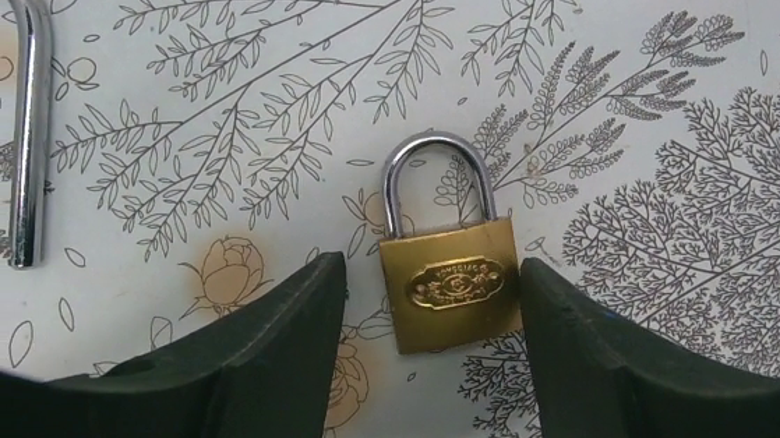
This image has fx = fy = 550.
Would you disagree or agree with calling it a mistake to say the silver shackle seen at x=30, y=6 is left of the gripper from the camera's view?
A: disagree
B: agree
A: disagree
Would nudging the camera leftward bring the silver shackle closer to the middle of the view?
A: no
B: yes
B: yes
